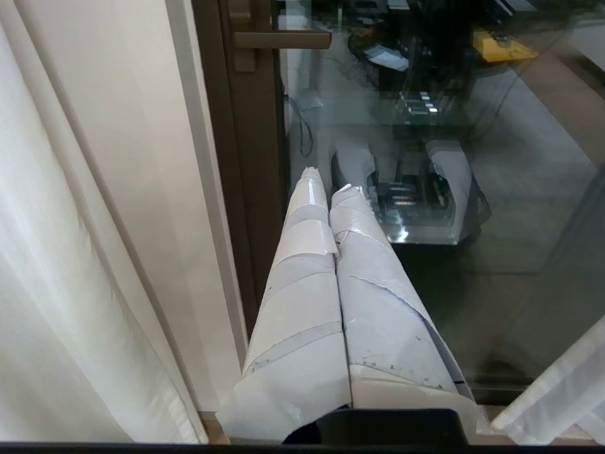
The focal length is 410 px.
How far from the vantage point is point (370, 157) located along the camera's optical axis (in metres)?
0.66

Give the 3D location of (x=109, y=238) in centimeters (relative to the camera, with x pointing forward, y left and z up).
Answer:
(54.8, 26.3, -1.6)

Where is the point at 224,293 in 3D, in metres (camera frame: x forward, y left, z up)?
(0.740, 0.142, -0.123)

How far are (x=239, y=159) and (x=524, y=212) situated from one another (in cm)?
50.1

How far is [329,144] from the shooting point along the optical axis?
64.4 cm

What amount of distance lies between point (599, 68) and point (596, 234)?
1.076ft

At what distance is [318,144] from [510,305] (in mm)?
585

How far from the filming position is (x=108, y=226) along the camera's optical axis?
0.54 metres

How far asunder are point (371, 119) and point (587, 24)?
0.28 m

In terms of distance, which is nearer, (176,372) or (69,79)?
(69,79)

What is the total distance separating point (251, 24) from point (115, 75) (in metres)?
0.18

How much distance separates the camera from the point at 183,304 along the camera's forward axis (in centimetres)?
75.9

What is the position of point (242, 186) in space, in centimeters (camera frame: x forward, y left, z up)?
(68.8, 10.0, 6.6)

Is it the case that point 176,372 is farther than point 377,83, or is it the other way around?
point 176,372

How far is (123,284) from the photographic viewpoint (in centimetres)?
60.2

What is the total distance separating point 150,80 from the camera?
459mm

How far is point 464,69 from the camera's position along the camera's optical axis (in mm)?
554

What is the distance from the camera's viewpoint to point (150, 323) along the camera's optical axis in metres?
0.69

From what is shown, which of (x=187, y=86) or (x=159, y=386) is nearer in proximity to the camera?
(x=187, y=86)

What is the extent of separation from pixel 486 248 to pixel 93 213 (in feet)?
2.23

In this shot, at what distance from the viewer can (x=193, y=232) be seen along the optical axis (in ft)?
2.05
